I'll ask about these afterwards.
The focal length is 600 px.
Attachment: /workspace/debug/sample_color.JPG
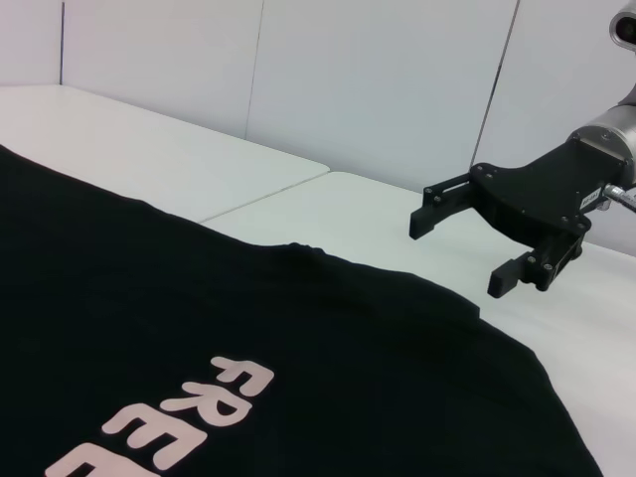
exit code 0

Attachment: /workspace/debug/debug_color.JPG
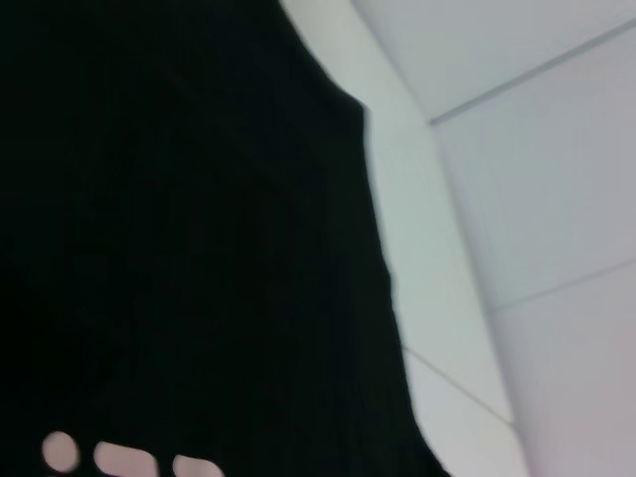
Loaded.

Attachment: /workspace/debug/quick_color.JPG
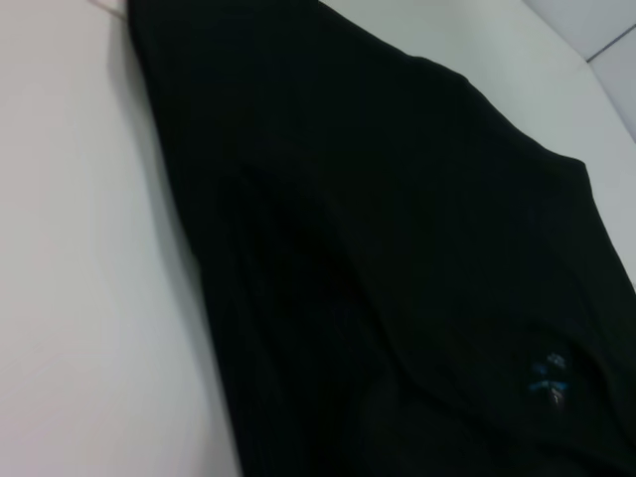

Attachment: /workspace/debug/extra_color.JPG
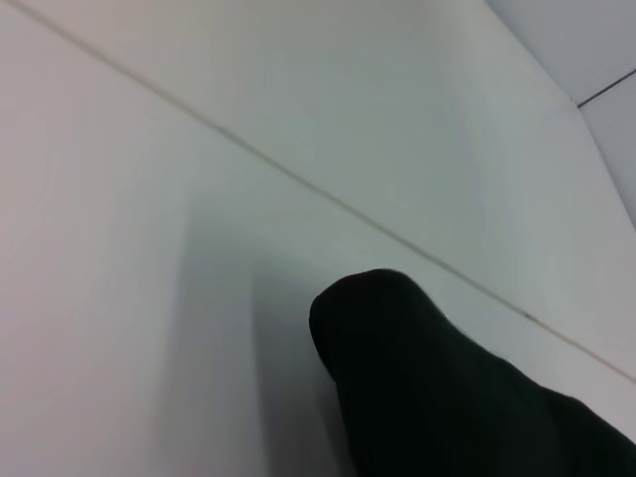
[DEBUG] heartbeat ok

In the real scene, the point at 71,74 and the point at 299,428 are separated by 6.4 in, point to point.
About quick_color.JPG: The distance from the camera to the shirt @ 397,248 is 13.2 in.
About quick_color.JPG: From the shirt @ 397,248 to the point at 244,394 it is 5.9 in.
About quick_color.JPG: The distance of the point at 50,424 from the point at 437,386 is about 7.0 in.
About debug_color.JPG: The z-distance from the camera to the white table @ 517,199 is 37.0 in.
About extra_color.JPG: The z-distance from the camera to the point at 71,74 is 9.3 in.
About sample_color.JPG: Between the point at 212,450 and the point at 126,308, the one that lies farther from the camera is the point at 126,308.
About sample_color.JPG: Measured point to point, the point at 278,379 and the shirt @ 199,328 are 3.1 in apart.
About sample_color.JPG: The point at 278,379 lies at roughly 15.7 in from the camera.
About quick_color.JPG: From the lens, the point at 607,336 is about 18.2 in away.
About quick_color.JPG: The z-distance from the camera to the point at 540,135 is 25.3 in.
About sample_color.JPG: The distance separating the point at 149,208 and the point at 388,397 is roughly 13.5 in.
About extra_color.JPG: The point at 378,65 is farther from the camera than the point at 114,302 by 10.6 in.
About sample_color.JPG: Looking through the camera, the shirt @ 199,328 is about 17.3 in away.
